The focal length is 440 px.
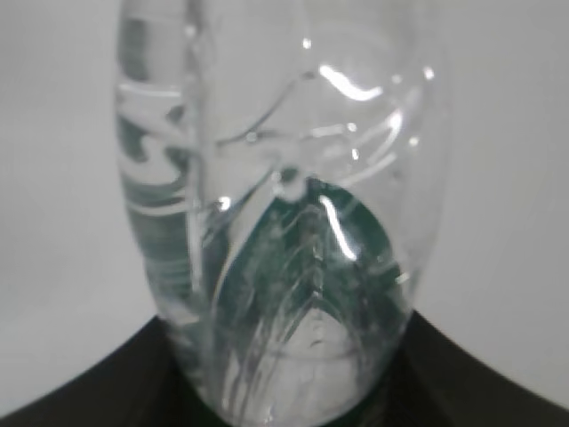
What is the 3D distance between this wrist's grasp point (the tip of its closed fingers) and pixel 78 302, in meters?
0.218

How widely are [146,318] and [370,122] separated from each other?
0.246m

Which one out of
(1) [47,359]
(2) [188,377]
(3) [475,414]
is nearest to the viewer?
(3) [475,414]

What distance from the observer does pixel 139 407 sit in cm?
6.2

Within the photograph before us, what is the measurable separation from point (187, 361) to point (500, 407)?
56 mm

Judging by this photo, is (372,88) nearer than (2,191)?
No

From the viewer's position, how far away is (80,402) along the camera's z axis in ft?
0.210

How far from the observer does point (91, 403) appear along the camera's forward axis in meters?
0.064

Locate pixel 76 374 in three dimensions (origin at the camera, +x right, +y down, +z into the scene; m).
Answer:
(-0.139, 0.117, 0.291)

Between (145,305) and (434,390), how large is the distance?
339mm

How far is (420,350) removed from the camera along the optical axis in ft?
0.259

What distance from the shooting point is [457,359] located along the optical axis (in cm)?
7.6

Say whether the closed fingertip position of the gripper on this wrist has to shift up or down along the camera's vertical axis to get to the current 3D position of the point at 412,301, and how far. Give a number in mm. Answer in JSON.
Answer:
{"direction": "down", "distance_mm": 47}

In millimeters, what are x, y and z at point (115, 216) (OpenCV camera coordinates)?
(-123, 14, 315)

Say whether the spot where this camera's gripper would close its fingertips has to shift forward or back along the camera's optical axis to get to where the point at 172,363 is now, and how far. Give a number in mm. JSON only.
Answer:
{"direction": "back", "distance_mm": 44}

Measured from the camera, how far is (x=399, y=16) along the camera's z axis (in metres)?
0.325

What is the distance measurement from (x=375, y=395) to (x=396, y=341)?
0.020 metres

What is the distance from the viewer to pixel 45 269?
0.257 m

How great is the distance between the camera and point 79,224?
0.919 feet

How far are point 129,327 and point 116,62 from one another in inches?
7.92

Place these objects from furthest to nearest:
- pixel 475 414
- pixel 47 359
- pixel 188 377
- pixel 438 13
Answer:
pixel 438 13, pixel 47 359, pixel 188 377, pixel 475 414

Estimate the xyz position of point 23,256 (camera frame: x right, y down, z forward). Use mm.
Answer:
(-143, 32, 240)

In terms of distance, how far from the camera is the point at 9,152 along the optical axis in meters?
0.224

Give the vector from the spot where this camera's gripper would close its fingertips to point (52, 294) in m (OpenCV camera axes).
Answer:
(-0.139, 0.033, 0.143)

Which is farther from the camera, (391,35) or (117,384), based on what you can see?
(391,35)

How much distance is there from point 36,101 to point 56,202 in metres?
0.058

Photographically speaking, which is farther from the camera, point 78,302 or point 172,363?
point 78,302
